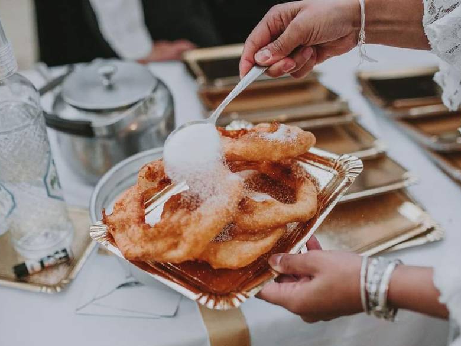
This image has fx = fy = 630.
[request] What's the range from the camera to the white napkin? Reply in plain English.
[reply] About 74.9 cm from the camera.
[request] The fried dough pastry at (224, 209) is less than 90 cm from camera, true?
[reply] yes
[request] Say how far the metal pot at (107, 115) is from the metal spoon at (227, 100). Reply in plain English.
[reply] 20.7 cm
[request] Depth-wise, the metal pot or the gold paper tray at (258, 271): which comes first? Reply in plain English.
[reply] The gold paper tray is closer to the camera.
